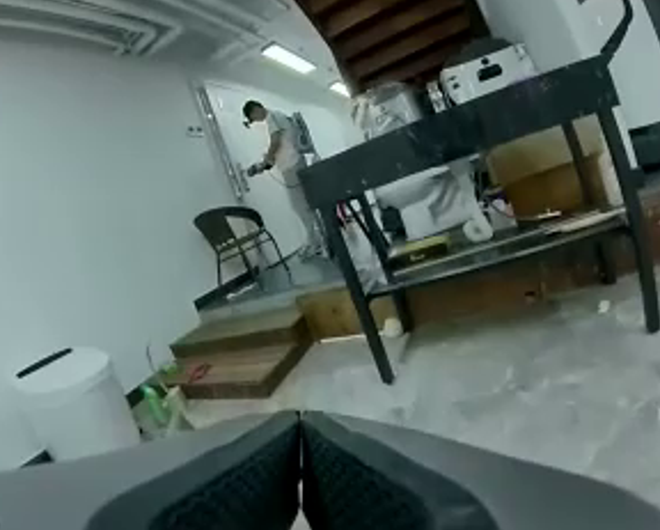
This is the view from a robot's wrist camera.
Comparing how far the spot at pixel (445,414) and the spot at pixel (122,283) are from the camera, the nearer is the spot at pixel (445,414).
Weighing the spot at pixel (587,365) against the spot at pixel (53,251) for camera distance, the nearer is the spot at pixel (587,365).
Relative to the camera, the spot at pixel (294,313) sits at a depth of 6.3 feet.
